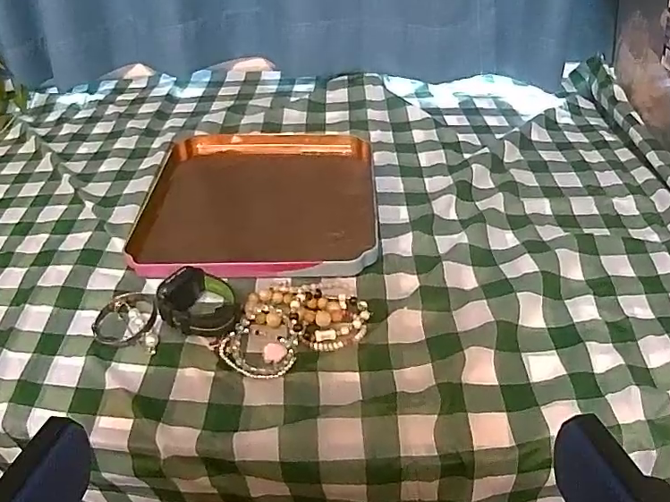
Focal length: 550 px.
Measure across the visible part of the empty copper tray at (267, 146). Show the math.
Actual size ~ 25.6 cm
Edges: (148, 201), (372, 201)
Apparent size = 372 - 148 = 224 px
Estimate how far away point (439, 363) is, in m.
0.422
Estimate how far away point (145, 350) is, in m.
0.451
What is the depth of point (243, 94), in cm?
83.5
